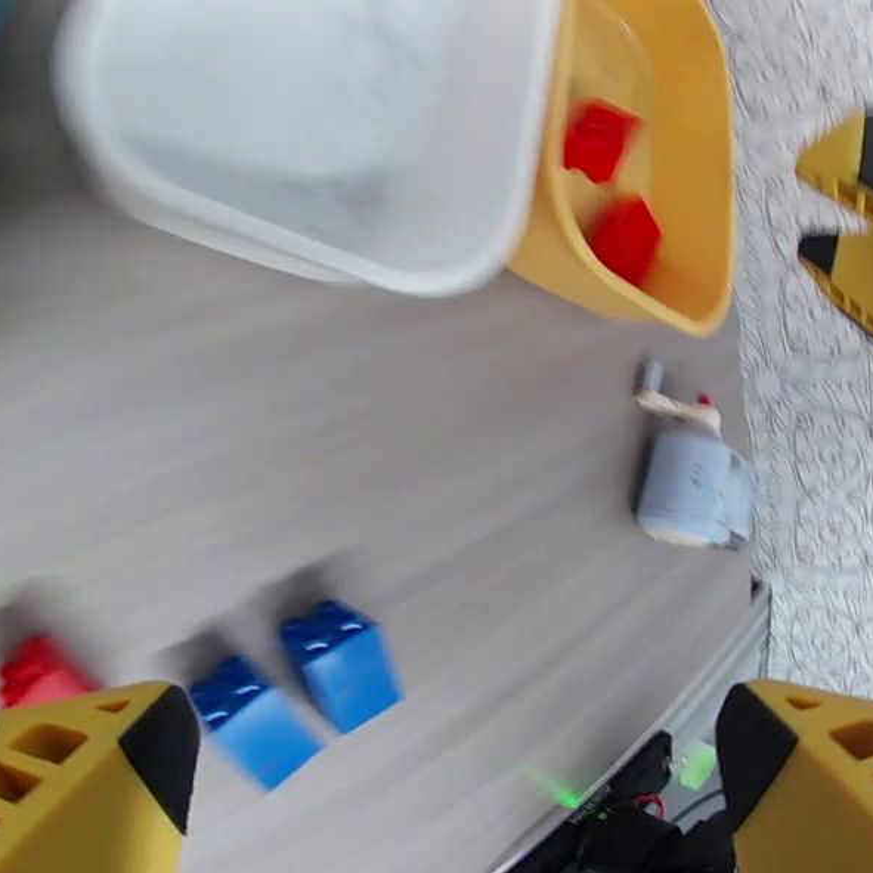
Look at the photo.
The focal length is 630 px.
<question>Relative to the TCP, is the small red lego at (39,675) off to the right?</question>
<answer>No</answer>
<question>Under 30 cm from my fingertips to the blue brick at (251,721)?</question>
<answer>Yes</answer>
<question>I want to know how far the small red lego at (39,675) is from the camera. (Unit: centimetres) Just the number.</question>
<answer>14.9</answer>
